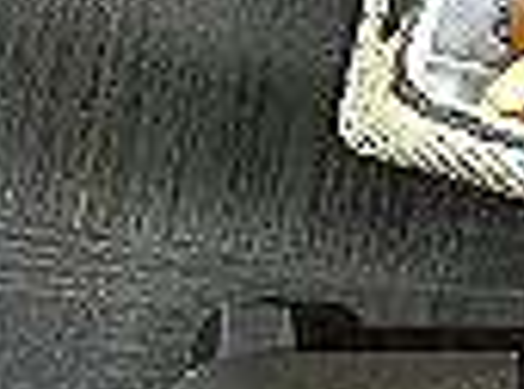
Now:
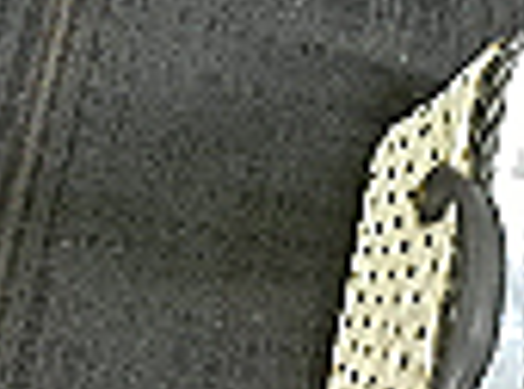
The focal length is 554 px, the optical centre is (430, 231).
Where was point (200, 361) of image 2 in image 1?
out of view
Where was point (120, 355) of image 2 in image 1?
out of view
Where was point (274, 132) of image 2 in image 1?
out of view
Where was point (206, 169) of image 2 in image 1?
out of view
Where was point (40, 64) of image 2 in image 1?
out of view
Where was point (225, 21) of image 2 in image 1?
out of view
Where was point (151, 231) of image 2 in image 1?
out of view
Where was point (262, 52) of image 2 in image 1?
out of view
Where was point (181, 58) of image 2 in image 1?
out of view
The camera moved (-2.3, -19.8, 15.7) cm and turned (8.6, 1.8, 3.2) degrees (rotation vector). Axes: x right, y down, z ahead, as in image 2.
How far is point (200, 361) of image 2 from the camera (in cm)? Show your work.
Same point in image 1: out of view, so can't triangulate
Estimated depth ≈ 33.2 cm
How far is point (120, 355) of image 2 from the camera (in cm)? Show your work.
Same point in image 1: out of view, so can't triangulate
Estimated depth ≈ 31.6 cm
